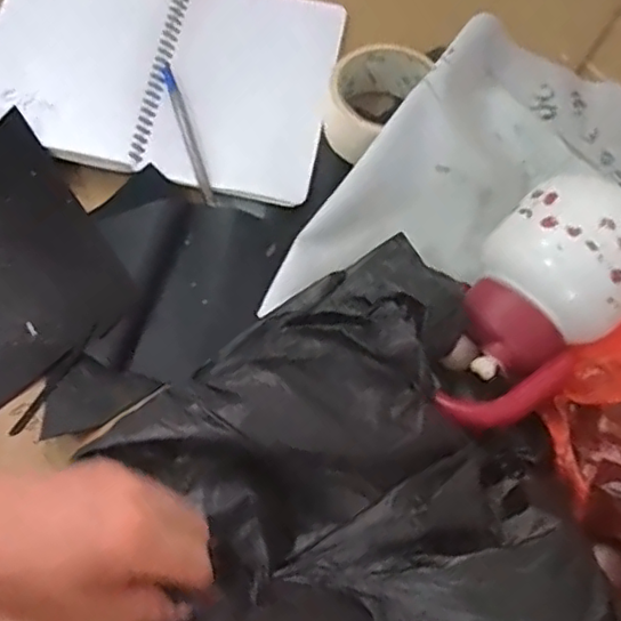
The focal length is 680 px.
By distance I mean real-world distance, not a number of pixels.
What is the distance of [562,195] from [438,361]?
0.447 ft

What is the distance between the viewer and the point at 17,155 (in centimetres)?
54.5

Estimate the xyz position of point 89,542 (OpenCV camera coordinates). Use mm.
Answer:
(-92, 97, 264)

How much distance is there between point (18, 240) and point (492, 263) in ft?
1.185

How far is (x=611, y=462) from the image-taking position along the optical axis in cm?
49.0

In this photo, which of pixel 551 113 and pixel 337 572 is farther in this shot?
pixel 551 113

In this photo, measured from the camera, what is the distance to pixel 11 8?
599 millimetres

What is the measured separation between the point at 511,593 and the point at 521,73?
1.438ft

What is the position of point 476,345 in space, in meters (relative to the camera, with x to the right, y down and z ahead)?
(0.118, 0.030, 0.507)

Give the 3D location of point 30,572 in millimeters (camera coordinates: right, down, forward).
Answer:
(-115, 107, 255)

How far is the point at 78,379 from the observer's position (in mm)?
508

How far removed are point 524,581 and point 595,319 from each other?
0.196 metres

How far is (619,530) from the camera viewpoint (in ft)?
1.623

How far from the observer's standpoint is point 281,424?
39.8 centimetres

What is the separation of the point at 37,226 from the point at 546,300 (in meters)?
0.387

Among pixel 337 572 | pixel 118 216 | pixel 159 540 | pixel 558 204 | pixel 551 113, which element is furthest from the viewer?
pixel 551 113

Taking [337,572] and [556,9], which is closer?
[337,572]

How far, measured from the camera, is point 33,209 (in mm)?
541

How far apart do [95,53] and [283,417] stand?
1.193 ft

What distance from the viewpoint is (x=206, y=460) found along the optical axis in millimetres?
399

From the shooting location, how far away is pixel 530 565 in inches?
15.54

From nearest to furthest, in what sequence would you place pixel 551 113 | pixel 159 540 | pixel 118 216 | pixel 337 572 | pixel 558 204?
pixel 159 540 < pixel 337 572 < pixel 558 204 < pixel 118 216 < pixel 551 113
